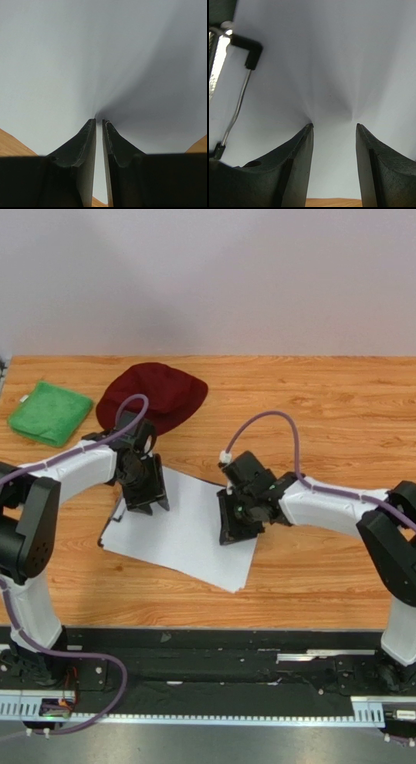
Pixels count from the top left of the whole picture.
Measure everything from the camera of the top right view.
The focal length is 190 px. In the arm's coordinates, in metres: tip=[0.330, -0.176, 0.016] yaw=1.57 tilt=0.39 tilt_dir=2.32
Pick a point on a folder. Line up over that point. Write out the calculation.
Folder: at (218, 10)
Going straight down, the gripper lands at: (331, 122)
Error right in the image: about -0.059 m
Error up in the image: about 0.086 m
Image right, in the arm's axes = (cos(yaw), sin(yaw)) = (cos(1.57), sin(1.57)) = (0.001, 1.000)
Image up, in the arm's axes = (-sin(yaw), cos(yaw)) = (-1.000, 0.001)
Move = error right * image right + error up * image up = -0.059 * (0.001, 1.000) + 0.086 * (-1.000, 0.001) = (-0.086, -0.059) m
Goal = tip + move = (0.330, -0.176) + (-0.086, -0.059) = (0.244, -0.235) m
Distance to move = sqrt((-0.086)^2 + (-0.059)^2) = 0.104 m
Lined up before the move (within 0.02 m)? 0.104 >= 0.02, so no
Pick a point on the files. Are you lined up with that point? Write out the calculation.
Files: at (355, 55)
Going straight down, the gripper lands at: (331, 122)
Error right in the image: about 0.016 m
Error up in the image: about 0.056 m
Image right, in the arm's axes = (cos(yaw), sin(yaw)) = (cos(1.57), sin(1.57)) = (0.001, 1.000)
Image up, in the arm's axes = (-sin(yaw), cos(yaw)) = (-1.000, 0.001)
Move = error right * image right + error up * image up = 0.016 * (0.001, 1.000) + 0.056 * (-1.000, 0.001) = (-0.056, 0.016) m
Goal = tip + move = (0.330, -0.176) + (-0.056, 0.016) = (0.274, -0.160) m
Distance to move = sqrt((-0.056)^2 + 0.016^2) = 0.058 m
Lined up (within 0.02 m)? 0.058 >= 0.02, so no
